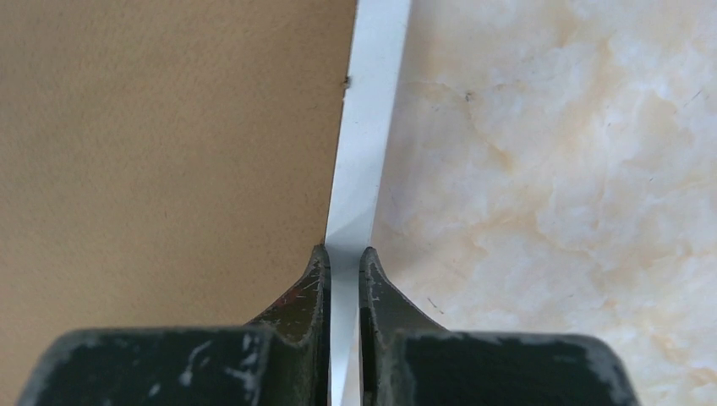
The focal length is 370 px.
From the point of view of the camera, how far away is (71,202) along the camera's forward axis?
0.474 ft

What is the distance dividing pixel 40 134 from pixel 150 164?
0.042 m

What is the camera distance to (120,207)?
0.145m

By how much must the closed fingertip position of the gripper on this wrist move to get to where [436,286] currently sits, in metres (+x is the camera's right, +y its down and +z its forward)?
(0.042, 0.019, 0.030)

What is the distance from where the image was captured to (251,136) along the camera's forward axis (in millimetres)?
138

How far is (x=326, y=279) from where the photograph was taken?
111mm

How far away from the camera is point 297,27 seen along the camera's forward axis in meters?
0.129

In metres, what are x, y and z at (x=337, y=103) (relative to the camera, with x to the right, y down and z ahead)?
(-0.008, -0.038, 0.136)

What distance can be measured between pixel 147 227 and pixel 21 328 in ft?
0.258

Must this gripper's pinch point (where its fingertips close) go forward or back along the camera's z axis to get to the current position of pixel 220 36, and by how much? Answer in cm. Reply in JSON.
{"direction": "back", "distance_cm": 2.0}

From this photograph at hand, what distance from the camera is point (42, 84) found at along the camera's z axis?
0.133 metres

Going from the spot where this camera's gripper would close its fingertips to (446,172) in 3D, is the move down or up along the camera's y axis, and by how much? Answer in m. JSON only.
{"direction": "up", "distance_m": 0.035}

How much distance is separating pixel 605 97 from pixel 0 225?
257 millimetres

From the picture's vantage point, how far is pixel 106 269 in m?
0.153

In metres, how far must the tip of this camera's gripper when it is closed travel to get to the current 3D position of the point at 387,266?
0.033

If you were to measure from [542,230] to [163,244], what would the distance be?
0.554 ft

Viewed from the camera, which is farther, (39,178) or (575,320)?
(575,320)

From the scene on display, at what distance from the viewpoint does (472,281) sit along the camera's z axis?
0.179m

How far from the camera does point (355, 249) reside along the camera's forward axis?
0.477ft

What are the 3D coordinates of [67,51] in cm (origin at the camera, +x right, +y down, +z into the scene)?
(-10.5, -5.5, 13.0)

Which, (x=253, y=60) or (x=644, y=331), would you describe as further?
(x=644, y=331)

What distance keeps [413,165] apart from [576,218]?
82 mm

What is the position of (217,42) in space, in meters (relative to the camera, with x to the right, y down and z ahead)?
(-0.050, -0.058, 0.129)

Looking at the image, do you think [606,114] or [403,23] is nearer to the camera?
[403,23]

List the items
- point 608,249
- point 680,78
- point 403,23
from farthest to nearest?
point 608,249
point 680,78
point 403,23

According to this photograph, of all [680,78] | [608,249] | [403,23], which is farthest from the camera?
[608,249]

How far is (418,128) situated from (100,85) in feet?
0.406
